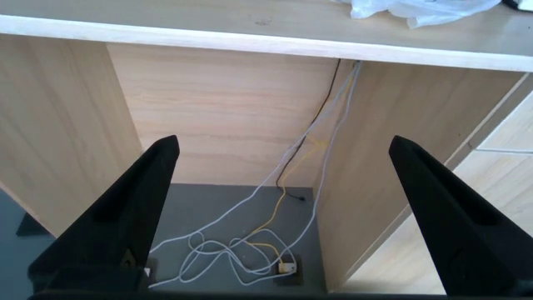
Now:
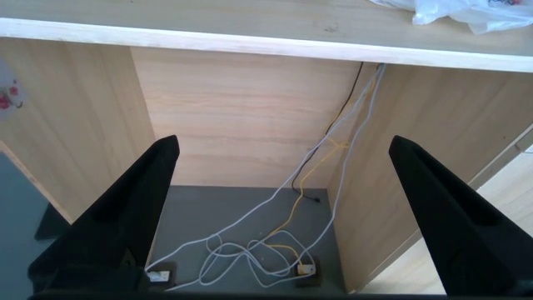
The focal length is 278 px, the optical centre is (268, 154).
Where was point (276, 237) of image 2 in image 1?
[259, 235]
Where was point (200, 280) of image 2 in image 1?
[180, 277]
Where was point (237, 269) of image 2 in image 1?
[218, 267]
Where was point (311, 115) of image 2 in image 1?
[291, 113]
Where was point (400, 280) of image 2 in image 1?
[377, 279]
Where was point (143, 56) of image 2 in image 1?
[121, 52]
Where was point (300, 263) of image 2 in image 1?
[280, 262]
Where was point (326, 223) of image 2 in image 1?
[307, 222]
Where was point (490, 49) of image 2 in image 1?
[413, 42]
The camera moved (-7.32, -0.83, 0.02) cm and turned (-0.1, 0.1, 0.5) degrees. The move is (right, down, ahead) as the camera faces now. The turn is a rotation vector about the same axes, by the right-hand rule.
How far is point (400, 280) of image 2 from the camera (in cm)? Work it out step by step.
Same point in image 1: (377, 279)
Lens distortion: small
Without the rotation = (377, 279) rotated by (0.1, -0.1, -0.5) degrees = (377, 277)
Parallax in x = 377 - 400 = -23 px
Pixels from centre = 377 - 268 = 109 px
Depth = (focal length * move right - pixels from centre * move ahead) / parallax = (278 * (-7.32) - 109 * 0.02) / (-23) = (-2034.96 - 2.18) / (-23) = -2037.14 / (-23) = 88.6 cm
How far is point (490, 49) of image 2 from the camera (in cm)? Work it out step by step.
Same point in image 1: (413, 42)
Lens distortion: small
Without the rotation = (413, 42) rotated by (0.1, -0.1, -0.5) degrees = (412, 40)
Parallax in x = 412 - 490 = -78 px
Pixels from centre = 412 - 268 = 144 px
Depth = (focal length * move right - pixels from centre * move ahead) / parallax = (278 * (-7.32) - 144 * 0.02) / (-78) = (-2034.96 - 2.88) / (-78) = -2037.84 / (-78) = 26.1 cm
